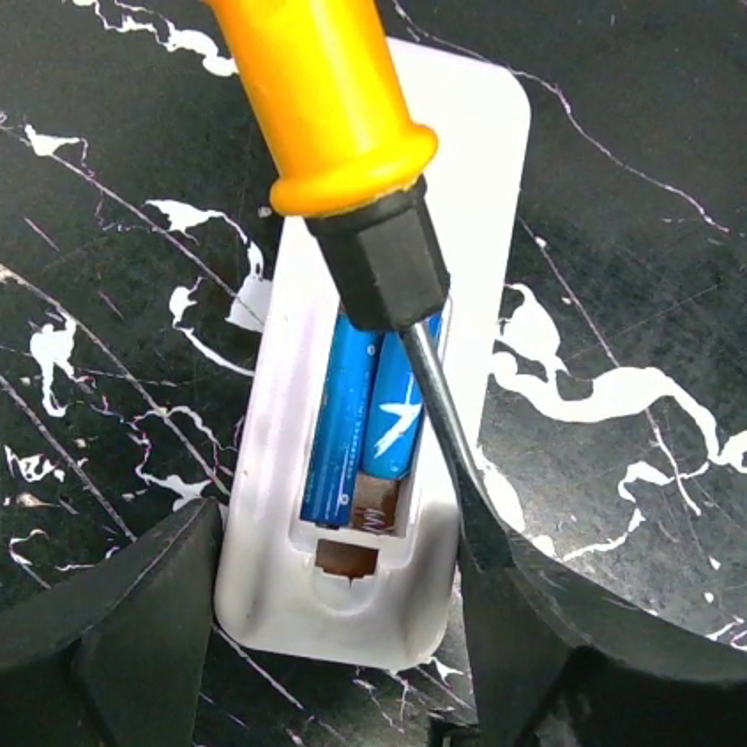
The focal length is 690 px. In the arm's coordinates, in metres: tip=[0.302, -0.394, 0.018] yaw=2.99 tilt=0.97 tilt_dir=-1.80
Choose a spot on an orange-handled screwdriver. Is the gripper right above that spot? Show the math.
Orange-handled screwdriver: at (316, 106)
Going straight down, the gripper lands at: (336, 519)
Offset right in the image ≈ -0.013 m
Offset up in the image ≈ 0.045 m
Image right, in the arm's axes = (cos(yaw), sin(yaw)) = (cos(2.99), sin(2.99)) = (-0.989, 0.151)
Image up, in the arm's axes = (-sin(yaw), cos(yaw)) = (-0.151, -0.989)
Move = offset right × image right + offset up × image up = -0.013 × (-0.989, 0.151) + 0.045 × (-0.151, -0.989) = (0.006, -0.046) m
New position = tip + move = (0.302, -0.394) + (0.006, -0.046) = (0.308, -0.440) m
Length of the move = √(0.006² + (-0.046)²) = 0.046 m
Lined up (within 0.02 m)? 0.046 ≥ 0.02, so no
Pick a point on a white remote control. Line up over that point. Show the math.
White remote control: at (463, 156)
Going straight down, the gripper lands at: (336, 519)
Offset right in the image ≈ 0.023 m
Offset up in the image ≈ 0.075 m
Image right, in the arm's axes = (cos(yaw), sin(yaw)) = (cos(2.99), sin(2.99)) = (-0.989, 0.151)
Image up, in the arm's axes = (-sin(yaw), cos(yaw)) = (-0.151, -0.989)
Move = offset right × image right + offset up × image up = 0.023 × (-0.989, 0.151) + 0.075 × (-0.151, -0.989) = (-0.034, -0.071) m
New position = tip + move = (0.302, -0.394) + (-0.034, -0.071) = (0.268, -0.465) m
Length of the move = √((-0.034)² + (-0.071)²) = 0.079 m
Already lined up (within 0.02 m)? 0.079 ≥ 0.02, so no
